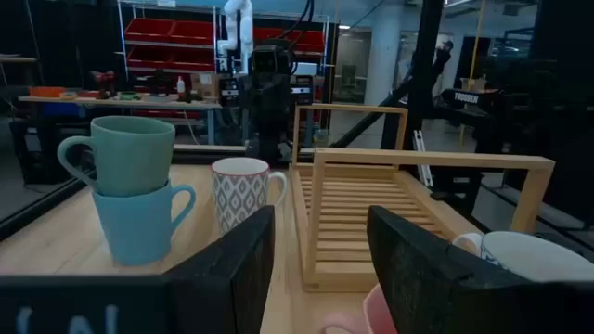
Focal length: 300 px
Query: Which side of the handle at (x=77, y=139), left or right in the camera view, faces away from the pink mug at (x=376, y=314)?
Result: Left
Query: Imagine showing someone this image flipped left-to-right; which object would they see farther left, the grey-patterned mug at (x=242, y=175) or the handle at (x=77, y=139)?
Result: The grey-patterned mug
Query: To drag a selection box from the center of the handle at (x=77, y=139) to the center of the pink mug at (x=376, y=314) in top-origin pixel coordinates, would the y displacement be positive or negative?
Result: Positive
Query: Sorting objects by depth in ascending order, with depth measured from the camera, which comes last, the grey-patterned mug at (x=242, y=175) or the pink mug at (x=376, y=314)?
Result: The grey-patterned mug
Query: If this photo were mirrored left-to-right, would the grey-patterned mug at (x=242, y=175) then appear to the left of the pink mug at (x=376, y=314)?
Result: No
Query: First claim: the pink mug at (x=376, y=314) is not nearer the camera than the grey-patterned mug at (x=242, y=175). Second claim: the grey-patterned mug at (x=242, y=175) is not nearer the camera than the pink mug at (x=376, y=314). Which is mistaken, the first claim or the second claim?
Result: The first claim
